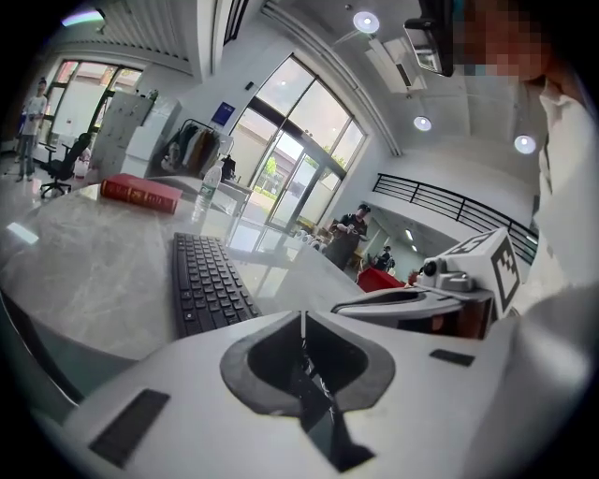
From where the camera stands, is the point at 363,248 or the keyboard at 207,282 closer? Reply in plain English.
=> The keyboard at 207,282 is nearer.
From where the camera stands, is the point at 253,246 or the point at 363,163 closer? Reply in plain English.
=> The point at 253,246 is nearer.
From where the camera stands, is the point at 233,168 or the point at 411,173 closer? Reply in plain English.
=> The point at 233,168 is nearer.
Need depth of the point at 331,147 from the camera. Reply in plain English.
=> About 3.84 m.
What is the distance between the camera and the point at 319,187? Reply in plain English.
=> Around 4.28 m.
